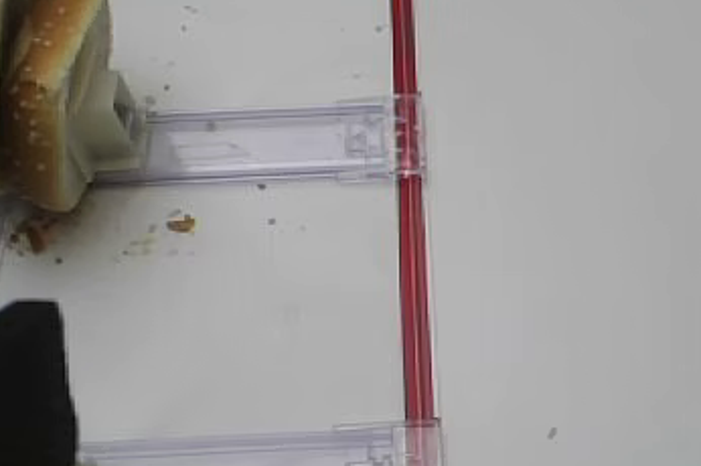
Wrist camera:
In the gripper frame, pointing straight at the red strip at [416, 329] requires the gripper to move down.
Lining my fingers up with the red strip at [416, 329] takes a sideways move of 3 mm right.
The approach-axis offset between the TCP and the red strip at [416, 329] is 192 mm.
